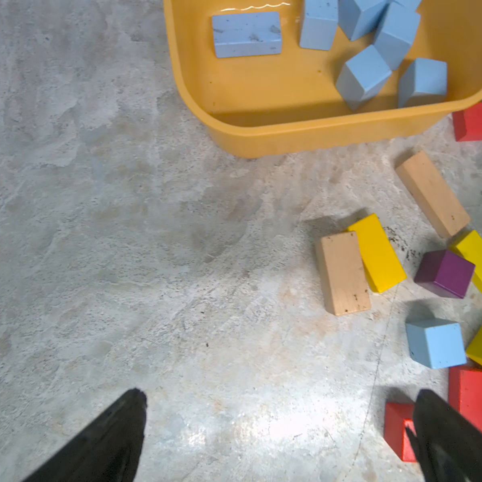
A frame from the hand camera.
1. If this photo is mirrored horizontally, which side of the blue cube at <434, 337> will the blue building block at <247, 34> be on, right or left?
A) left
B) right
B) right
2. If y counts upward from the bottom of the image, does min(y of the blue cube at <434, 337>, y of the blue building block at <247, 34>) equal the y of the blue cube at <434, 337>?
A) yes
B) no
A) yes
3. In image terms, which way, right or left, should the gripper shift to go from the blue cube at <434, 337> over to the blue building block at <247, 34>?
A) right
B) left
B) left
